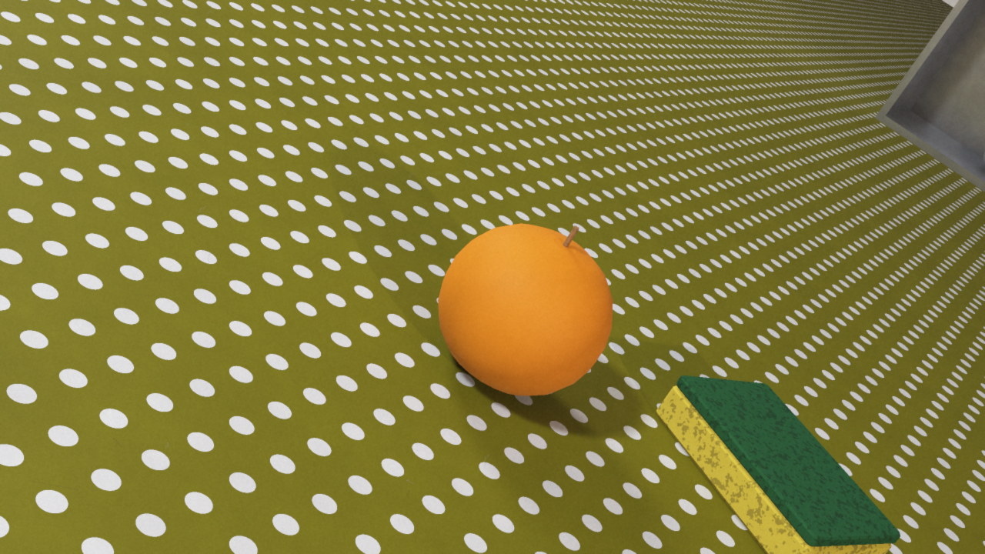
- nearer to lens (the surface at (x=713, y=416) / the surface at (x=562, y=231)): the surface at (x=713, y=416)
- sensor-to-sponge at (x=772, y=469) distance: 565 millimetres
- d(the surface at (x=444, y=499), the sponge at (x=772, y=469)): 180 millimetres
- camera depth of the surface at (x=595, y=61): 1149 millimetres
- depth of the surface at (x=347, y=526): 424 millimetres
- the surface at (x=956, y=132) distance from lens: 1791 millimetres
